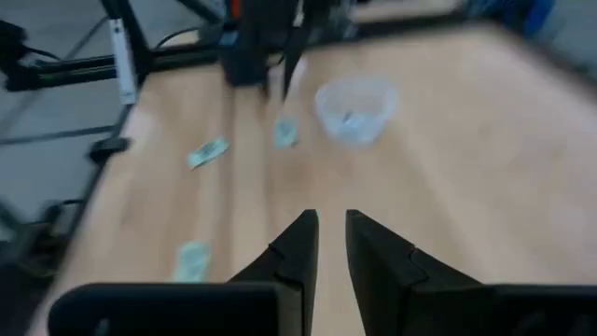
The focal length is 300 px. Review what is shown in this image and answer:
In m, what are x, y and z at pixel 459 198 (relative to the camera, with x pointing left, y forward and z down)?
(-0.179, 0.337, 0.033)

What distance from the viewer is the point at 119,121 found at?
498 millimetres

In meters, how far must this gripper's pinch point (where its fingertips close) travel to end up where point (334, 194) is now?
0.249

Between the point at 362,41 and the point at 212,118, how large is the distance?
0.359 m

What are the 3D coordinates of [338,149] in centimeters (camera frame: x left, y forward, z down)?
(-5.1, 40.9, -2.6)

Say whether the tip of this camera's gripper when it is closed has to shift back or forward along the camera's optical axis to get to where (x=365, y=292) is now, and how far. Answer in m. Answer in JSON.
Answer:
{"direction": "back", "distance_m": 0.027}

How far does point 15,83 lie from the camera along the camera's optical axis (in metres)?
0.592

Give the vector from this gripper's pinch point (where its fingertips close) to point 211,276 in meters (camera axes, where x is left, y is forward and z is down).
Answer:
(0.099, 0.187, 0.088)

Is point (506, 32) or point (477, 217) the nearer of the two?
point (477, 217)

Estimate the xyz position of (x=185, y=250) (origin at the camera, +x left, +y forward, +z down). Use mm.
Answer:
(122, 319, 86)

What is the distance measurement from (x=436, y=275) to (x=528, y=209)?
1.113 feet

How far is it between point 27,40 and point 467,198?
0.811 meters

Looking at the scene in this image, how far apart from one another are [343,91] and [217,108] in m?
0.211

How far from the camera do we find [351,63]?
56.9 cm

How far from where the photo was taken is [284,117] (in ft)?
1.540

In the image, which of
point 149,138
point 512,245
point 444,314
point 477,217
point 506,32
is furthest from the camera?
point 506,32

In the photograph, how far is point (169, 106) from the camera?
517mm

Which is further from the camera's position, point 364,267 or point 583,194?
point 583,194

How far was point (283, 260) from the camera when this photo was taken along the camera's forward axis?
6.7 cm

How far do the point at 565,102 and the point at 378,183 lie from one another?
327 mm

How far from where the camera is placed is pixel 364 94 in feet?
1.428

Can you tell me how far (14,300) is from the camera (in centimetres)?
28.3

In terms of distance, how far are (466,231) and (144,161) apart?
0.416 metres

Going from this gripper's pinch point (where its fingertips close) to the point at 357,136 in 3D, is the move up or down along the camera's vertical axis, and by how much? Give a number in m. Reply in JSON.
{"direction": "up", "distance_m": 0.061}

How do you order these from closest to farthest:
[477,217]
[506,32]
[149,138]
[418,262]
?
[418,262] → [477,217] → [149,138] → [506,32]

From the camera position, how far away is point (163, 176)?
1.309 feet

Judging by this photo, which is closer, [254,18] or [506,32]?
[254,18]
